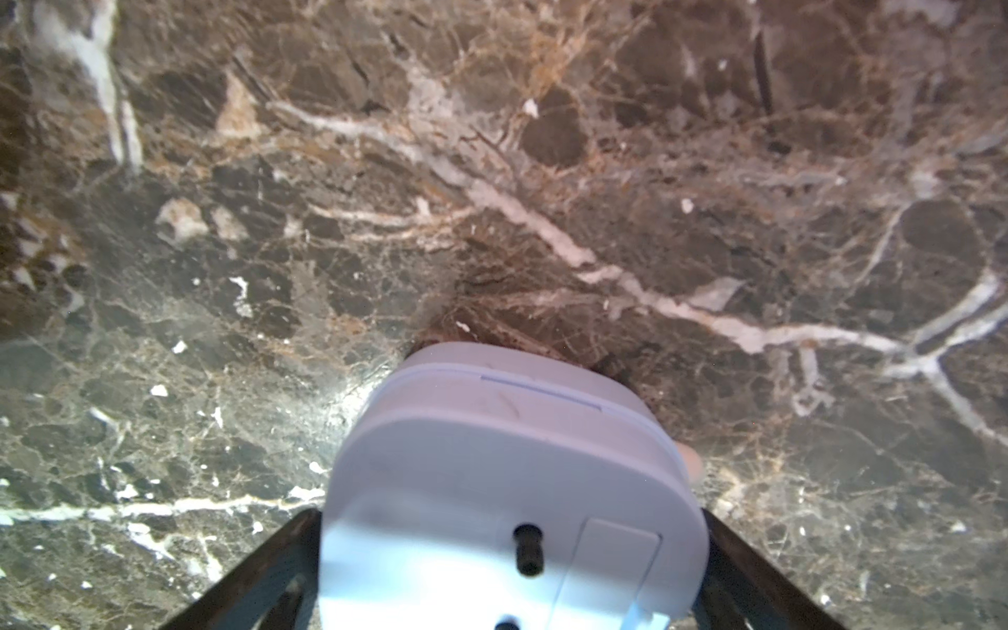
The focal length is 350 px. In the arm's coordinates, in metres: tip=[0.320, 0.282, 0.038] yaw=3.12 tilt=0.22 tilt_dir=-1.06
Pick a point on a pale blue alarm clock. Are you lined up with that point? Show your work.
Pale blue alarm clock: pixel (507, 479)
Where the gripper would land: (501, 525)
Offset right in the picture ≈ 0.002 m
Offset up in the picture ≈ 0.025 m
Picture right, in the arm's axes = (cos(yaw), sin(yaw)) = (cos(3.12), sin(3.12)) = (-1.000, 0.022)
Picture up, in the arm's axes = (-sin(yaw), cos(yaw)) = (-0.022, -1.000)
Move = offset right × picture right + offset up × picture up = 0.002 × (-1.000, 0.022) + 0.025 × (-0.022, -1.000) = (-0.003, -0.025) m
New position = tip + move = (0.320, 0.282) + (-0.003, -0.025) = (0.317, 0.257) m
Length of the move = √((-0.003)² + (-0.025)²) = 0.025 m
Lined up (within 0.02 m)? 0.025 ≥ 0.02, so no
